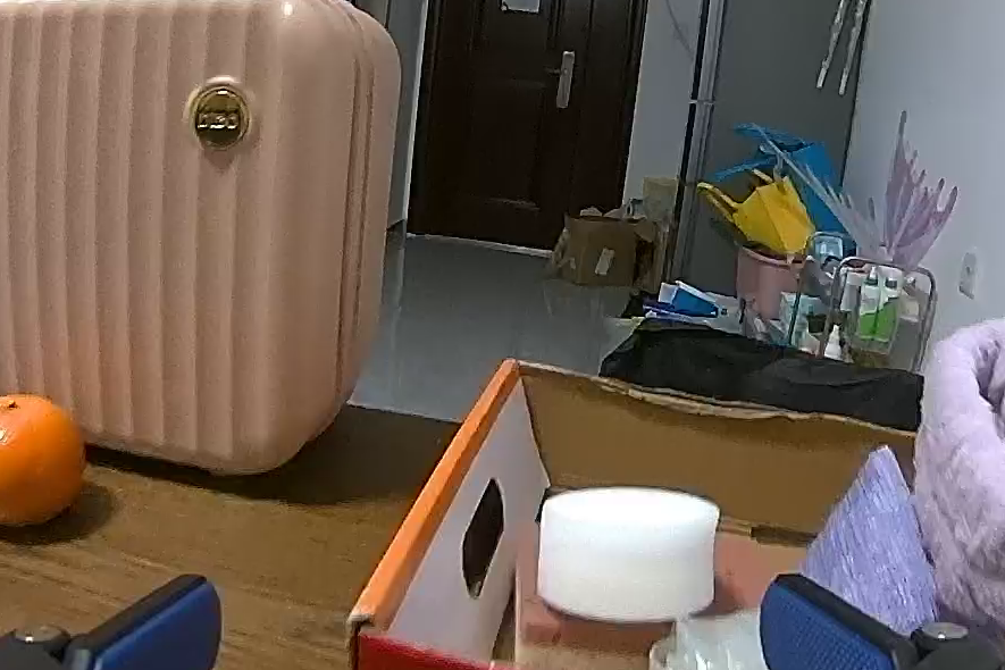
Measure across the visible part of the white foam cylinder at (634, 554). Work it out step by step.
Real span ≈ 5.7 cm
Endpoints: (539, 550), (713, 559)
Span in the image = sqrt((713 - 539)^2 + (559 - 550)^2) = 174 px
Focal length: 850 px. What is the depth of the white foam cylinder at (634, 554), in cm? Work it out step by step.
Depth = focal length * real span / span in the image = 850 * 5.7 / 174 = 27.8 cm
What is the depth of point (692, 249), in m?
2.90
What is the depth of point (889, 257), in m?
2.04
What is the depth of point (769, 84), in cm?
264.5
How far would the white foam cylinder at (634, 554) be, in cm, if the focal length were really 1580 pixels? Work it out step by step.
Depth = focal length * real span / span in the image = 1580 * 5.7 / 174 = 51.8 cm
